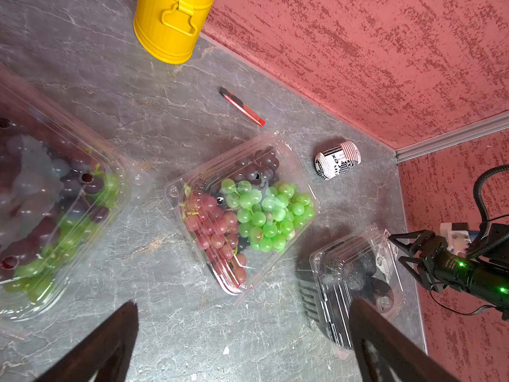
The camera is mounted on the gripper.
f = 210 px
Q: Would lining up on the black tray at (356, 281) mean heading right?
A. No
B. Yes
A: B
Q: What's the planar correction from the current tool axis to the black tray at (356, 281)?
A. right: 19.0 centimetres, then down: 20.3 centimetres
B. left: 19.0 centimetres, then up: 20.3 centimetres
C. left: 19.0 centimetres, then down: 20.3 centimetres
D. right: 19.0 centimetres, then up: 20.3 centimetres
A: A
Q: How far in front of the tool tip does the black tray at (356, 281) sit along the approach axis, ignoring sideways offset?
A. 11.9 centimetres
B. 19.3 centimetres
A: B
